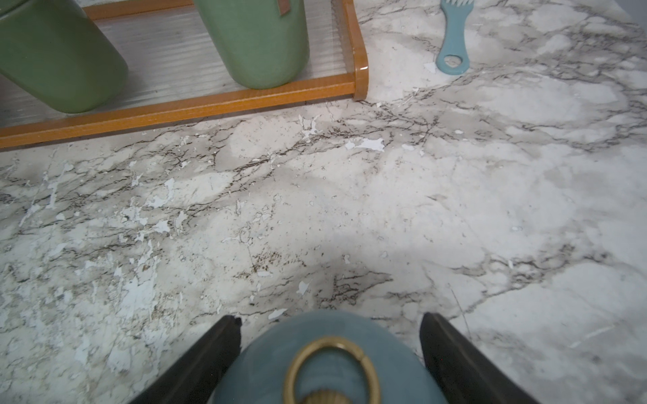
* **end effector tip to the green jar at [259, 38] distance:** 0.178 m
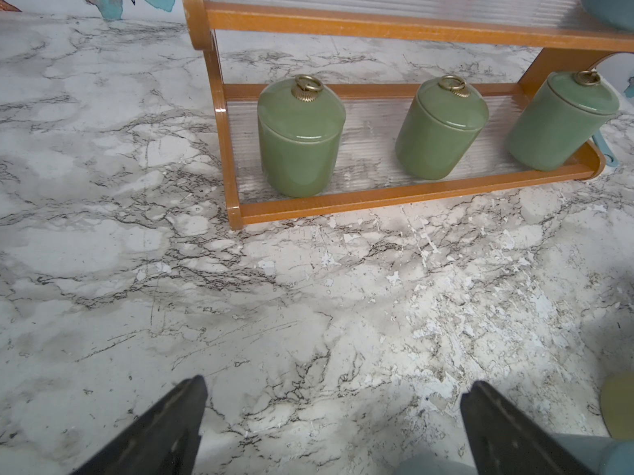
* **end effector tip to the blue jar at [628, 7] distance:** 0.405 m
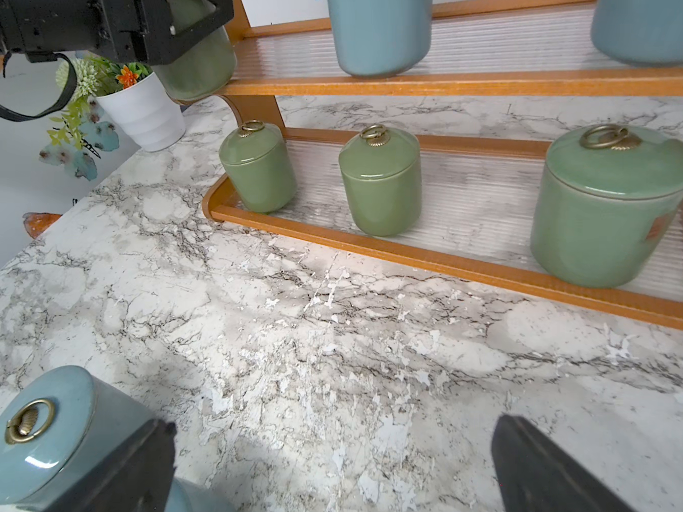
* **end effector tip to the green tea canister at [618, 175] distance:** 0.224 m
